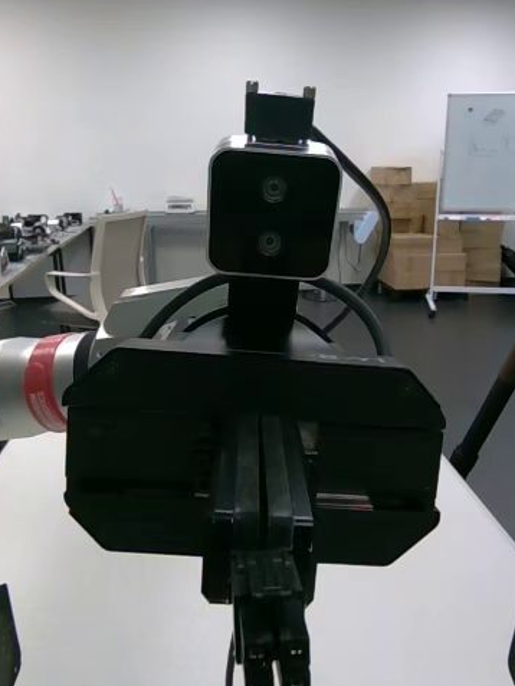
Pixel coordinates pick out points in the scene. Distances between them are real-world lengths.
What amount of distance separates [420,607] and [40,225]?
3.782 meters

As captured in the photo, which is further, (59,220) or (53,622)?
(59,220)

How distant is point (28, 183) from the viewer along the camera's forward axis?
15.525 ft

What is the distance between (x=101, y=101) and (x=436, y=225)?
299.2 cm

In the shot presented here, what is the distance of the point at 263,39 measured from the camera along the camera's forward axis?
4.677 m

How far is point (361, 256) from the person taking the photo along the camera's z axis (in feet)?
17.626

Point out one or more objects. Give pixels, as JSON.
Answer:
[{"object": "plug", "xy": [276, 666]}]

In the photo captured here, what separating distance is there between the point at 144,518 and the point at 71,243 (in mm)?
4335

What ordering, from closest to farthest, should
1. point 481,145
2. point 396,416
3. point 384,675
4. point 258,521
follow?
point 258,521
point 396,416
point 384,675
point 481,145

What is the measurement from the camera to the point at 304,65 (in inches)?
187.01

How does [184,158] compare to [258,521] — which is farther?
[184,158]

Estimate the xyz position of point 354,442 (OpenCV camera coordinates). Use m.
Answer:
(0.030, 0.031, 0.177)

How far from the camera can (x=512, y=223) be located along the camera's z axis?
5.184 m

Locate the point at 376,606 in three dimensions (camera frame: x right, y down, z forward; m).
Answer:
(0.127, 0.282, 0.607)

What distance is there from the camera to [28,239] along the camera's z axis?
344.2cm

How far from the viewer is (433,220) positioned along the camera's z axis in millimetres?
5001

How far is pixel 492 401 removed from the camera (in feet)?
3.632

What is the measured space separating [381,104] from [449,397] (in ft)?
9.904
